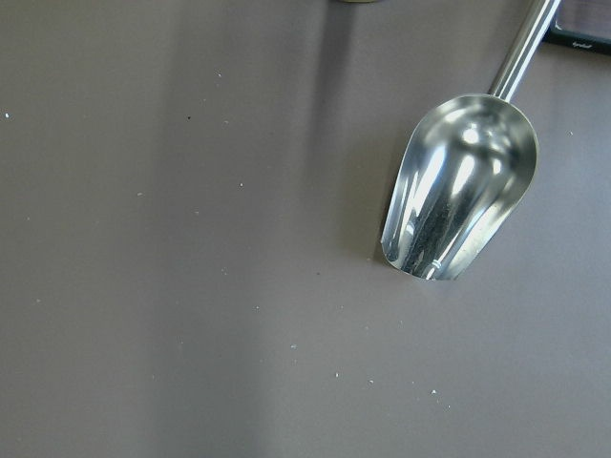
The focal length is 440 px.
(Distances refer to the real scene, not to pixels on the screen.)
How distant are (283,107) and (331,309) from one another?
17.5 cm

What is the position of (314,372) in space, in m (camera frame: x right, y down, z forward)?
(0.007, 0.120, 0.365)

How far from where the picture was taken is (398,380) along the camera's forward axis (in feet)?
1.205

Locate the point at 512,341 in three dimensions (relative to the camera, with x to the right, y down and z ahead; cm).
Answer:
(17.3, 9.6, 37.1)

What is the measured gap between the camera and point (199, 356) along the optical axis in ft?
1.191

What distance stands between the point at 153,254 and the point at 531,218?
320 mm

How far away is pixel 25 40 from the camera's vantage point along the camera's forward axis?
36.8 centimetres

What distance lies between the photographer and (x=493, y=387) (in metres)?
0.369

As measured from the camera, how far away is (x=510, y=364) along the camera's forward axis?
37.0 centimetres

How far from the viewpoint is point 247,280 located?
36.7 cm

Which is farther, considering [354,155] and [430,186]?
[354,155]

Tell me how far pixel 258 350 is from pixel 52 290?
176 millimetres

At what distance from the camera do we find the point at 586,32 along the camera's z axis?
37.5 cm

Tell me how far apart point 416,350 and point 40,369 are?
309mm

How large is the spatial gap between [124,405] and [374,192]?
0.887ft

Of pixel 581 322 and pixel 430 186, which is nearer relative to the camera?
pixel 430 186

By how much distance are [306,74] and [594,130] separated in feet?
0.827

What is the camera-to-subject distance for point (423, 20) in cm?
37.9

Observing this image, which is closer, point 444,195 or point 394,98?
point 444,195

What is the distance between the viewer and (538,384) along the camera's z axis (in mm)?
370

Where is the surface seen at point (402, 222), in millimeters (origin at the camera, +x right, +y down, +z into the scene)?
(77, -4, 355)
